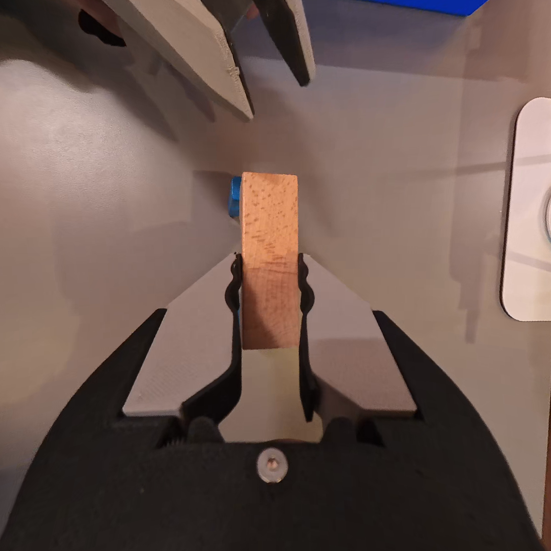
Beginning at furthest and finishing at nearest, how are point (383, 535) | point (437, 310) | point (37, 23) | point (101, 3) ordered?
point (437, 310) → point (37, 23) → point (101, 3) → point (383, 535)

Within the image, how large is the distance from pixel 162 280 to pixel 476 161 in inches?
12.48

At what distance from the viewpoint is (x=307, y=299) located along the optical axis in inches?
4.12

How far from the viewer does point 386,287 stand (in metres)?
0.257

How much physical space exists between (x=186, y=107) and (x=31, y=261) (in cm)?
16.6

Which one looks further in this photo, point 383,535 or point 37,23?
point 37,23

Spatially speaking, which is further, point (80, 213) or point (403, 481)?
point (80, 213)

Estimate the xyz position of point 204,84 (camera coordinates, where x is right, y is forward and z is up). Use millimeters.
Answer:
(-26, 98, 69)

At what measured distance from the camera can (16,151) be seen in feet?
0.627

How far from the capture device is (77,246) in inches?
7.95

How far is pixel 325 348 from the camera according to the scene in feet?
0.258

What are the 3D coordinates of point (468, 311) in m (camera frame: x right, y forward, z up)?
(0.197, 0.277, -0.038)

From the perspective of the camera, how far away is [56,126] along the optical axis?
0.196 metres

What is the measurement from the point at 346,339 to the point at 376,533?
0.047m

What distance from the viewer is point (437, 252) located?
0.266 metres

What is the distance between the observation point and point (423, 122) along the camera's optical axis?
0.840ft

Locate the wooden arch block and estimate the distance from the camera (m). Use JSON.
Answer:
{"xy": [269, 225], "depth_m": 0.136}

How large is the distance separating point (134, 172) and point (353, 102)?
195 mm
